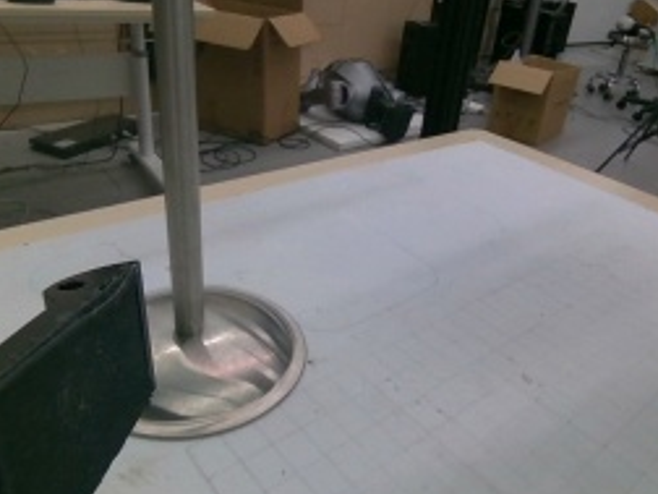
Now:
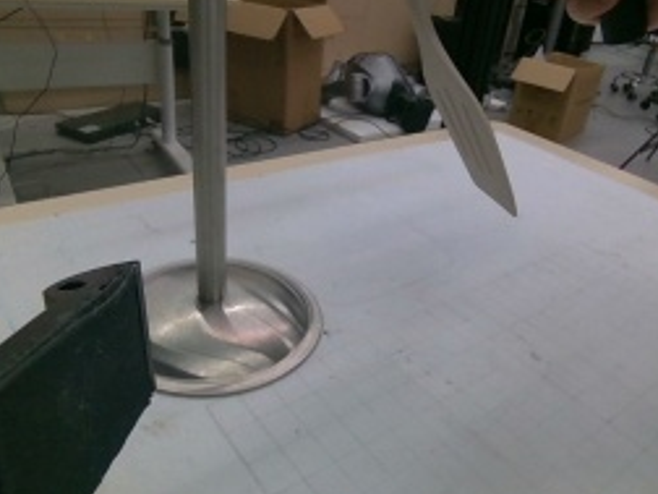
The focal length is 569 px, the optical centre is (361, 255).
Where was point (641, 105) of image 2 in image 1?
[617, 105]
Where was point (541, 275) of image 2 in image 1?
[529, 291]
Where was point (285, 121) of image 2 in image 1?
[265, 130]
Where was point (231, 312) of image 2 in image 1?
[211, 343]
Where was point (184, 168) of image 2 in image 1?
[161, 184]
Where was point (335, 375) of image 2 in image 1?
[321, 408]
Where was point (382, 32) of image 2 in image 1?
[359, 39]
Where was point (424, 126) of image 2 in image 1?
[403, 132]
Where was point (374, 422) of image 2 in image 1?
[363, 458]
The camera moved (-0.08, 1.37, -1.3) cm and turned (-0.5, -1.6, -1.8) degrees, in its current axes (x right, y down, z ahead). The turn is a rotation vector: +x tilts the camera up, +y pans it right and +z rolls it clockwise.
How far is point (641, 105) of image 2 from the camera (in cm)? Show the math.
In image 1: (617, 105)
Lens distortion: small
With the camera's turn undone = (617, 105) rotated by (0.5, 1.6, 1.8) degrees = (642, 106)
Disparity in x = 642 - 641 = 1 px, too small to triangulate
Estimated depth ≈ 358.6 cm
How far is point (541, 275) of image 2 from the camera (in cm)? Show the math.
In image 1: (529, 291)
Lens distortion: small
With the camera's turn undone = (529, 291) rotated by (0.5, 1.6, 1.8) degrees = (545, 292)
Disparity in y = 292 - 275 = 17 px
Pixels from centre = 292 - 255 = 37 px
Depth = (focal length × move down - pixels from centre × move ahead) / disparity = (569 × 1.37 - 37 × (-1.3)) / 17 = (779.53 - (-48.1)) / 17 = 827.63 / 17 = 48.7 cm
